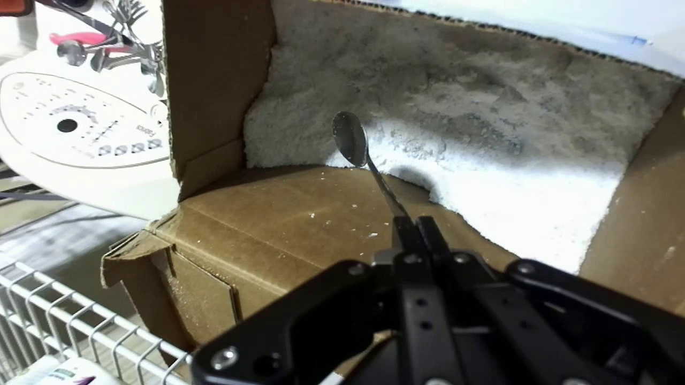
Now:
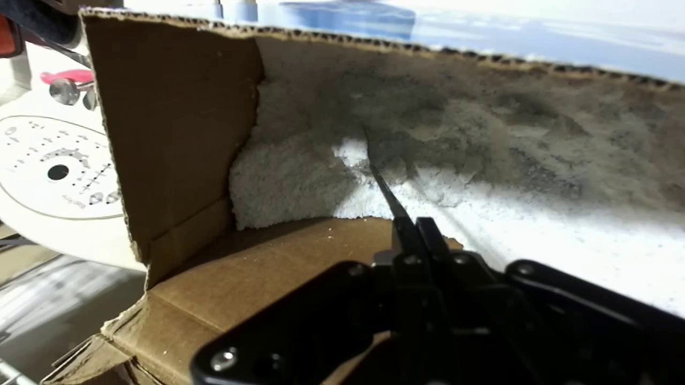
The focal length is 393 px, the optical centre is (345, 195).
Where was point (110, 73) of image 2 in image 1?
[176, 20]
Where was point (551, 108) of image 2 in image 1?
[500, 80]
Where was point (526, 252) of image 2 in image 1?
[477, 194]
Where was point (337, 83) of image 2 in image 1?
[336, 52]
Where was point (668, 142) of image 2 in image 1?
[576, 104]
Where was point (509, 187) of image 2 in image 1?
[467, 144]
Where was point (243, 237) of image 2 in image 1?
[252, 173]
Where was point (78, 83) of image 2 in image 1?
[86, 45]
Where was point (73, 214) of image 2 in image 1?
[83, 163]
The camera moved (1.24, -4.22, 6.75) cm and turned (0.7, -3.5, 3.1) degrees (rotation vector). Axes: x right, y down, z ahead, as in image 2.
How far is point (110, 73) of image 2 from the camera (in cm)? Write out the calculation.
Match in image 1: (176, 20)
Lens distortion: small
Without the rotation = (176, 20) rotated by (-0.7, 3.5, -3.1) degrees = (196, 38)
Disparity in x = 196 - 110 = 86 px
Pixels from centre = 196 - 345 = -149 px
Depth = (focal length * move right - pixels from centre * move ahead) / disparity = (393 * 1.24 - (-149) * 6.75) / 86 = (487.32 - (-1005.75)) / 86 = 1493.07 / 86 = 17.4 cm
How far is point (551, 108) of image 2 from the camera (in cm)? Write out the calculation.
Match in image 1: (500, 80)
Lens distortion: small
Without the rotation = (500, 80) rotated by (-0.7, 3.5, -3.1) degrees = (521, 73)
Disparity in y = 73 - 108 = -35 px
Pixels from centre = 73 - 195 = -122 px
Depth = (focal length * move down - pixels from centre * move ahead) / disparity = (393 * (-4.22) - (-122) * 6.75) / (-35) = (-1658.46 - (-823.5)) / (-35) = -834.96 / (-35) = 23.9 cm
